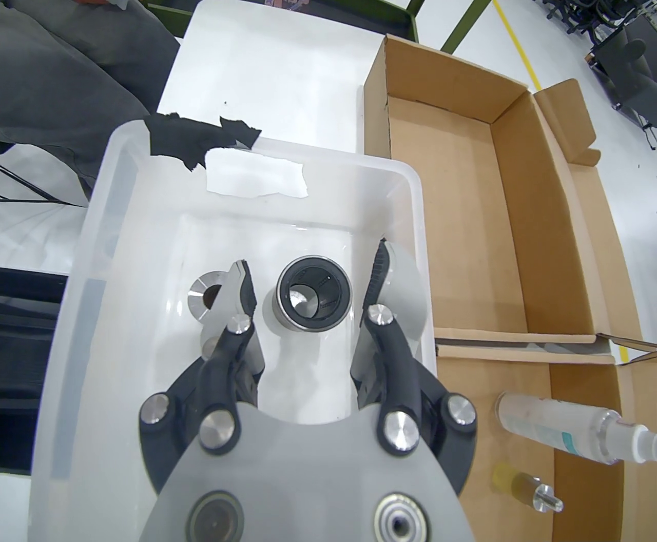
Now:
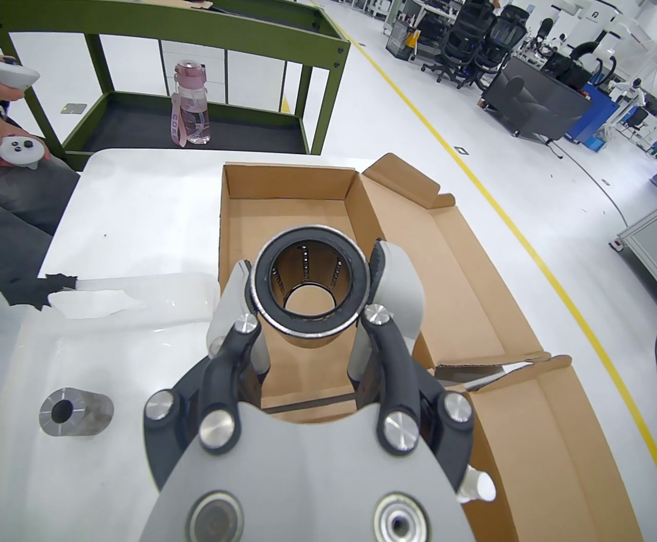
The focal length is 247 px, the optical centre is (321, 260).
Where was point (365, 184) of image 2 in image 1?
[536, 109]
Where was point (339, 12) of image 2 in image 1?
out of view
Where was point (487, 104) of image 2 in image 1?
[596, 62]
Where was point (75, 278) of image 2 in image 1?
[258, 132]
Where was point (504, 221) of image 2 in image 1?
hidden
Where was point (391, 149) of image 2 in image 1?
hidden
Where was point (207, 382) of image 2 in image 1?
on the gripper
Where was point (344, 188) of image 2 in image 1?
[500, 109]
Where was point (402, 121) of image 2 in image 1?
[499, 54]
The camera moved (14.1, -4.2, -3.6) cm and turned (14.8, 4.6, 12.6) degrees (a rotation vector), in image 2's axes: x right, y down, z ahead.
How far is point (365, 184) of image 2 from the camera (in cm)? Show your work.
Same point in image 1: (536, 109)
Lens distortion: too large to triangulate
Depth by eye ≈ 39.3 cm
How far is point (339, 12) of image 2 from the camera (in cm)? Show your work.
Same point in image 1: out of view, so can't triangulate
Depth by eye ≈ 454.1 cm
